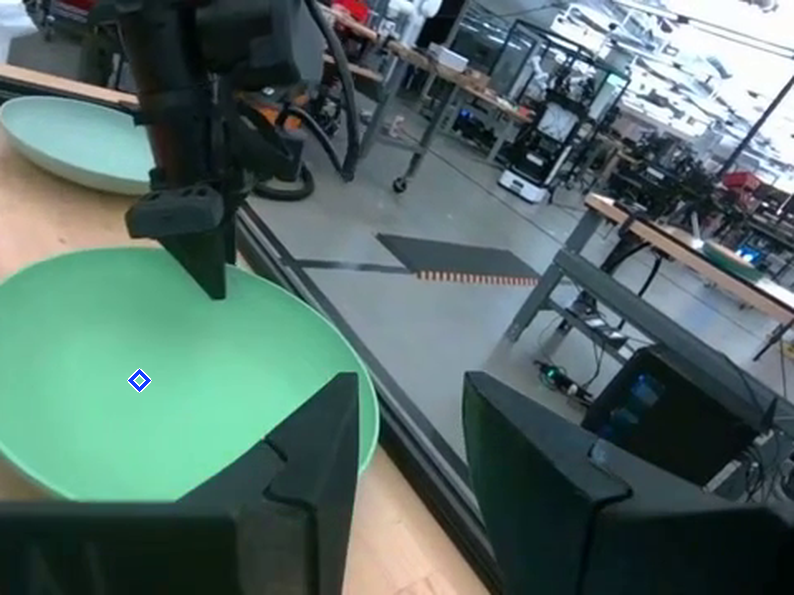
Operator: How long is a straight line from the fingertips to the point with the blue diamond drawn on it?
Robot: 29.0 centimeters
